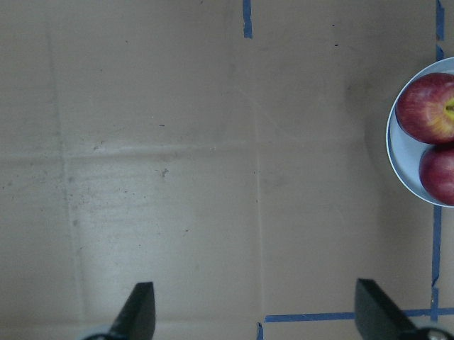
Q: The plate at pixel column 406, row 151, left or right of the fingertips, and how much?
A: 20.7 cm right
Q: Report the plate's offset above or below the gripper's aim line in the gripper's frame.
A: 5.8 cm up
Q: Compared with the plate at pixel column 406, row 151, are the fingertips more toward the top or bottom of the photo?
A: bottom
